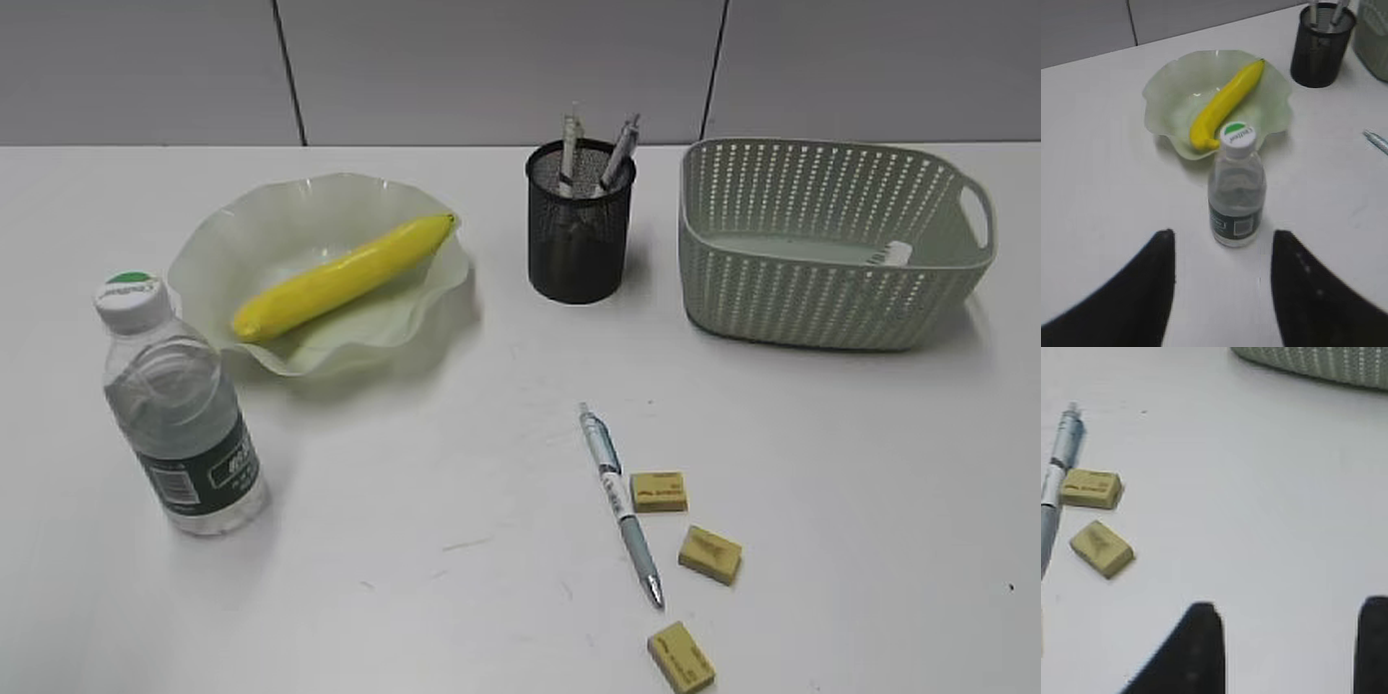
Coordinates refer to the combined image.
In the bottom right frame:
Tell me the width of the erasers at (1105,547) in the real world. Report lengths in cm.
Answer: 2.2 centimetres.
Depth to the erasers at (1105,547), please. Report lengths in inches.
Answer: 15.8 inches.
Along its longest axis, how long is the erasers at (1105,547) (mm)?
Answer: 35 millimetres.
